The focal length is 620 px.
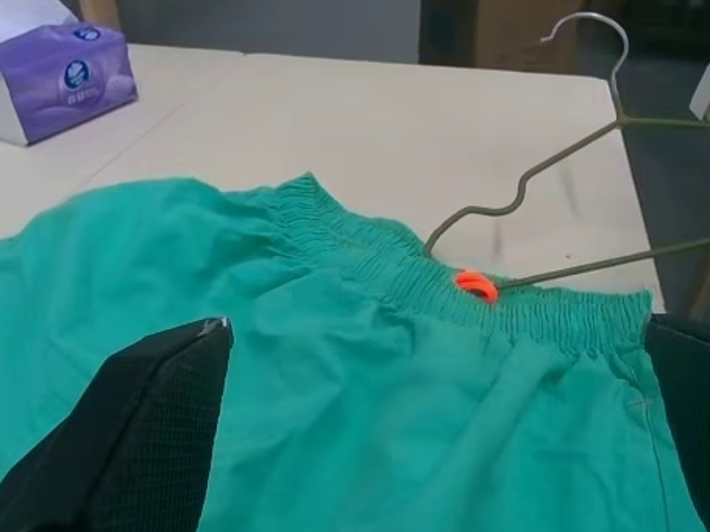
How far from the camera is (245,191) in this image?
1.363ft

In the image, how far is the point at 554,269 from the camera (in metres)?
0.328

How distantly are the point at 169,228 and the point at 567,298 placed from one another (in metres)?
0.212

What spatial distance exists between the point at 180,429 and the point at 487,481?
0.487ft

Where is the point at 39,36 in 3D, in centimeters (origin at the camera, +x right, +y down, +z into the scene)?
(-26.1, -19.0, 52.1)

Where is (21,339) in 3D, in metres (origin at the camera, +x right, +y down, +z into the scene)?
(-0.151, 0.033, 0.282)

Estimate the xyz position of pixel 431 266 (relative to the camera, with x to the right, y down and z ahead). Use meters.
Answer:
(0.039, 0.000, 0.310)

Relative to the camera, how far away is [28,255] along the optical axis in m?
0.335

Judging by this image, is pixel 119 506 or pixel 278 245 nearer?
pixel 119 506

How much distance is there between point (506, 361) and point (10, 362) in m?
0.212

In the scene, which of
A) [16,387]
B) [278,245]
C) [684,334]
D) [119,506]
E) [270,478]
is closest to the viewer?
[119,506]

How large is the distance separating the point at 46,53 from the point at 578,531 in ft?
1.710

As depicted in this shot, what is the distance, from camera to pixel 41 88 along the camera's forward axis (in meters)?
0.504

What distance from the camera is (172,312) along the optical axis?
0.295 metres

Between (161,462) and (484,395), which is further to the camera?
(484,395)

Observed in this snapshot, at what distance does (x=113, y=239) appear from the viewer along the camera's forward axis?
13.18 inches

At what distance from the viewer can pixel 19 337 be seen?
0.928ft

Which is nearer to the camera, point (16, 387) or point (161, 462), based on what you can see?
point (161, 462)

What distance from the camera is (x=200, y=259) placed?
32.2cm

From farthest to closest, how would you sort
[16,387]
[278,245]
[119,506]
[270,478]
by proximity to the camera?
[278,245] > [16,387] > [270,478] > [119,506]

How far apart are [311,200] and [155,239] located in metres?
0.094

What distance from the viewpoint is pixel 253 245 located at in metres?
0.334
